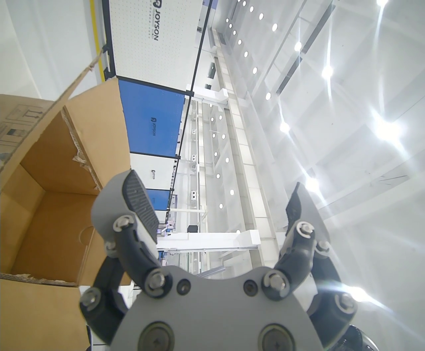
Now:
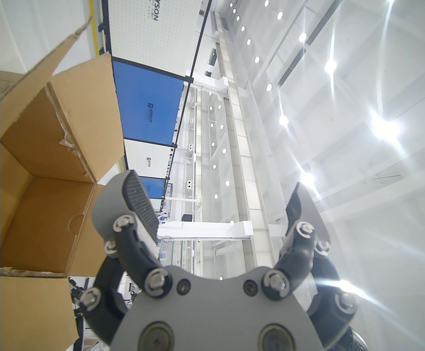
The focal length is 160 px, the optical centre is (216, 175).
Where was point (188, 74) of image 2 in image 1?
[189, 88]
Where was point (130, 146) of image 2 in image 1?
[136, 160]
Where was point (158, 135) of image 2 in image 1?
[162, 147]
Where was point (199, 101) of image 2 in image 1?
[200, 113]
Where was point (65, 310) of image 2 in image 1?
[76, 317]
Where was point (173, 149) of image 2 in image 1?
[176, 160]
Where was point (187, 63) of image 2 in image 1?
[188, 78]
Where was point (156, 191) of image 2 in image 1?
[161, 203]
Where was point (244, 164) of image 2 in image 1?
[248, 172]
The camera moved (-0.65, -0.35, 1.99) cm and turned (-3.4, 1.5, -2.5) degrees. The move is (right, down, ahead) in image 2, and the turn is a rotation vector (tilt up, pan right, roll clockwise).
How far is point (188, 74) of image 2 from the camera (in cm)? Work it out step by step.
Same point in image 1: (189, 88)
Lens distortion: small
Without the rotation = (189, 88) rotated by (3.4, -1.5, 2.5) degrees = (188, 74)
Disparity in x = 188 − 188 = 0 px, too small to triangulate
Depth ≈ 211.7 cm
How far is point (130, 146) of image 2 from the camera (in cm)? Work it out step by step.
Same point in image 1: (136, 160)
Lens distortion: small
Without the rotation = (136, 160) rotated by (3.4, -1.5, 2.5) degrees = (131, 146)
Disparity in x = 131 − 130 = 1 px, too small to triangulate
Depth ≈ 316.7 cm
